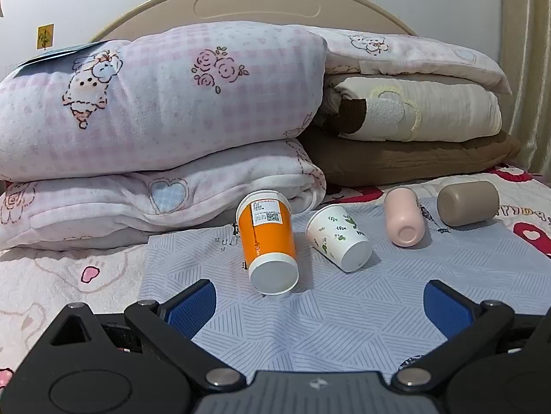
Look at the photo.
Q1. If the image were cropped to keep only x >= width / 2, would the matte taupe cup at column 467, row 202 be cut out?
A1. no

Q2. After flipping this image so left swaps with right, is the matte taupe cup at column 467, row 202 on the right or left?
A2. left

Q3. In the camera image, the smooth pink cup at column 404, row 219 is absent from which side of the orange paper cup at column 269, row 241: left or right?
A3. left

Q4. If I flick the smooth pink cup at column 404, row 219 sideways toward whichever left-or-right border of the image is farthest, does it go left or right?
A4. left

